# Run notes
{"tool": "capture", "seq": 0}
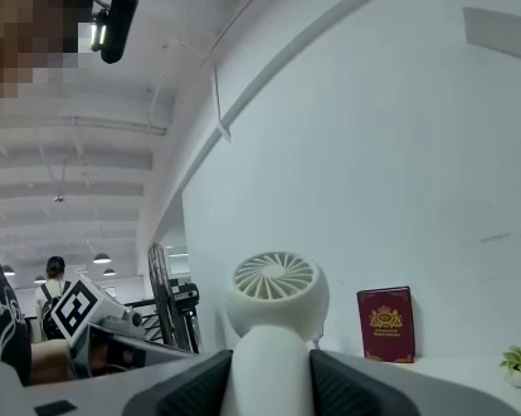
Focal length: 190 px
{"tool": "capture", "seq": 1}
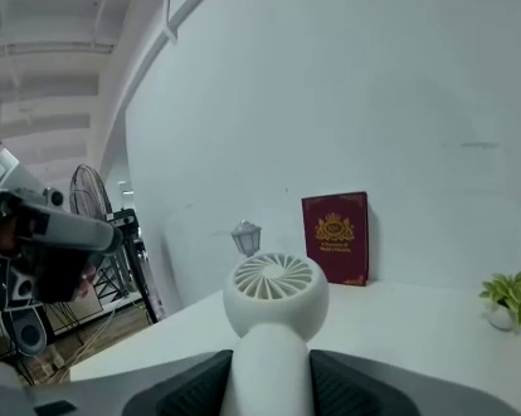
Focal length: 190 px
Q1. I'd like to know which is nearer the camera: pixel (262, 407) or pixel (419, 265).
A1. Pixel (262, 407)

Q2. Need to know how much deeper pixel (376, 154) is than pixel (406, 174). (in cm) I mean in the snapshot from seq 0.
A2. 7.7 cm

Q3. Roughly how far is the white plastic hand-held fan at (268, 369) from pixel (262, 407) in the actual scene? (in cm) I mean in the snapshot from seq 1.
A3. 1.9 cm

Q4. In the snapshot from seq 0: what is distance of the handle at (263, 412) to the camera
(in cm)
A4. 5.3 cm

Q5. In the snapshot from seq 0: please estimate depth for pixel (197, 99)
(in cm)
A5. 181.5 cm

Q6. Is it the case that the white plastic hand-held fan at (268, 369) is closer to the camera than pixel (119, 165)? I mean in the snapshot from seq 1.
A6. Yes

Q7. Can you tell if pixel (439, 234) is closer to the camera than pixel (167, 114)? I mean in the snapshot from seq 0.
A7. Yes

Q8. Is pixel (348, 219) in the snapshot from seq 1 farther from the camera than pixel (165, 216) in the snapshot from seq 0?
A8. No

